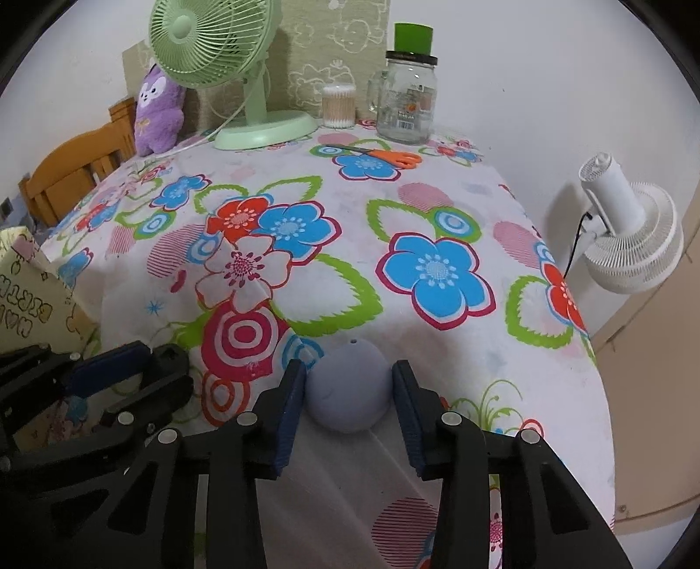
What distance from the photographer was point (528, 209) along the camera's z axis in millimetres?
518

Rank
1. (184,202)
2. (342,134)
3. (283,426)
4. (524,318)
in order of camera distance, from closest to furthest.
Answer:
(283,426)
(524,318)
(184,202)
(342,134)

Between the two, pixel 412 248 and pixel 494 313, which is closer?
pixel 494 313

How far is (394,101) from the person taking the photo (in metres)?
0.29

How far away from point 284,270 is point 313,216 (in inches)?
2.44

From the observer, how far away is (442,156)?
0.31 m

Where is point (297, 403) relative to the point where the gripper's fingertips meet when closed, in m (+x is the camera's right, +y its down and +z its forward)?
(-0.021, 0.005, -0.028)

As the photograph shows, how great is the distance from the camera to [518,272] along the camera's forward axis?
17.6cm

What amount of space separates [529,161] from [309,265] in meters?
0.56

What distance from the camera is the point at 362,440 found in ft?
0.35

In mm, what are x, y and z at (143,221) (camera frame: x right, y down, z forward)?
(-214, -82, 214)

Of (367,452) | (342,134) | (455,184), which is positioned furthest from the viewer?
(342,134)

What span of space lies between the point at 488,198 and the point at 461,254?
11.5 centimetres

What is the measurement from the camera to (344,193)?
0.23 meters

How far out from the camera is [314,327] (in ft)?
0.47

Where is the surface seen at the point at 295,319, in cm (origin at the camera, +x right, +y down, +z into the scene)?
(-2.9, 1.1, 14.6)

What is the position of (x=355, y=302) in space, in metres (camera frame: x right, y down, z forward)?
(0.004, 0.001, 0.155)

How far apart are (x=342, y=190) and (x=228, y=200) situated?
4.32 inches

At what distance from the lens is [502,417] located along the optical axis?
111 mm

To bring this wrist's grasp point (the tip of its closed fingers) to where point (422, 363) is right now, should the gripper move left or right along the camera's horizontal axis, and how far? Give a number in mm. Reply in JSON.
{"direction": "right", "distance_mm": 37}

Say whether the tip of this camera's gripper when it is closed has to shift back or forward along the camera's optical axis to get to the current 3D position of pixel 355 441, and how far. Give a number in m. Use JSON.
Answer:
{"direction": "back", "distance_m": 0.023}

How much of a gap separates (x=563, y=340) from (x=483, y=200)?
165mm

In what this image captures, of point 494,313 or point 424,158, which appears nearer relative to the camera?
point 494,313

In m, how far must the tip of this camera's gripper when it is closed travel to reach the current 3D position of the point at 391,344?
0.03

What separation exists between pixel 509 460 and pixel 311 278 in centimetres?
14.2

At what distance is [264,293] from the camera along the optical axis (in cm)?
15.7
